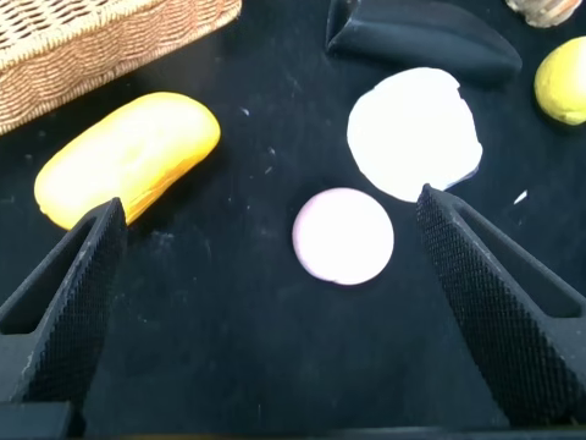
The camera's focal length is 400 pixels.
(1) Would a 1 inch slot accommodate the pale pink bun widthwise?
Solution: No.
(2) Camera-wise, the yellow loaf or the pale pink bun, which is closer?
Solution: The yellow loaf.
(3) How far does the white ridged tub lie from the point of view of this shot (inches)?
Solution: ~11.9 inches.
